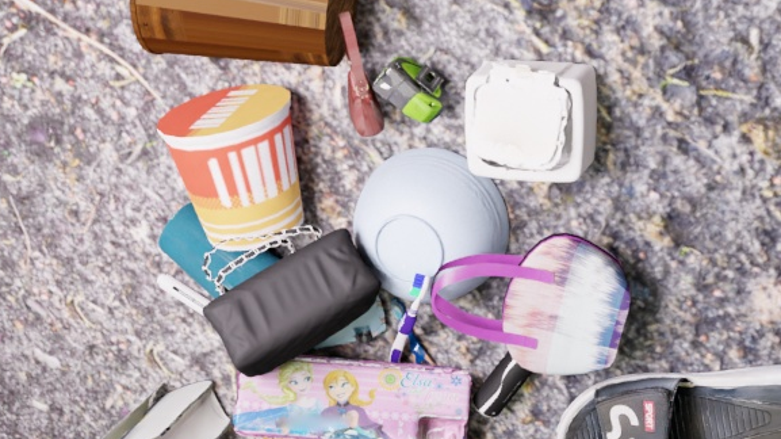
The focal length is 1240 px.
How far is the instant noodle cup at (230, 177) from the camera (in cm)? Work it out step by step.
Endpoints: (213, 90), (276, 233)
Real size: about 14.6 cm
Apparent size = sqrt((276 - 213)^2 + (233 - 90)^2) = 156 px
Depth = focal length * real size / apparent size = 1240 * 14.6 / 156 = 116.1 cm
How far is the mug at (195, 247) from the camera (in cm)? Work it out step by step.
Endpoints: (170, 218), (262, 270)
Real size: about 10.6 cm
Apparent size = sqrt((262 - 170)^2 + (270 - 218)^2) = 106 px
Depth = focal length * real size / apparent size = 1240 * 10.6 / 106 = 124.0 cm
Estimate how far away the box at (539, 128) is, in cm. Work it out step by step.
Endpoints: (464, 121), (596, 121)
Real size: about 11.3 cm
Apparent size = 596 - 464 = 132 px
Depth = focal length * real size / apparent size = 1240 * 11.3 / 132 = 106.2 cm
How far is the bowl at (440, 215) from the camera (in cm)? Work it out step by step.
Endpoints: (363, 252), (496, 185)
Real size: about 13.7 cm
Apparent size = sqrt((496 - 363)^2 + (252 - 185)^2) = 149 px
Depth = focal length * real size / apparent size = 1240 * 13.7 / 149 = 114.0 cm
